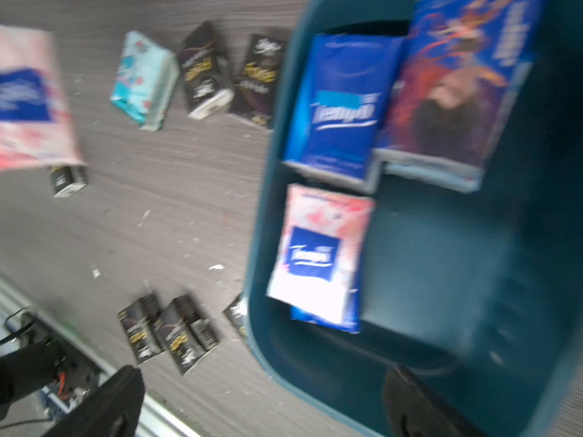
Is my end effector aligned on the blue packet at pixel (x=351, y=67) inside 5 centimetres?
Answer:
No.
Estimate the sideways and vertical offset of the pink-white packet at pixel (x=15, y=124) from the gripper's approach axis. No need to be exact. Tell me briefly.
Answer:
Go 16 centimetres left and 7 centimetres up.
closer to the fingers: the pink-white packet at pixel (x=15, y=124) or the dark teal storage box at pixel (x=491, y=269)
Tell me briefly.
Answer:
The dark teal storage box is closer.
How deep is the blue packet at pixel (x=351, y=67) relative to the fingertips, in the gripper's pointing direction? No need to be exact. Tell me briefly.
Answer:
11 centimetres from the fingertips.
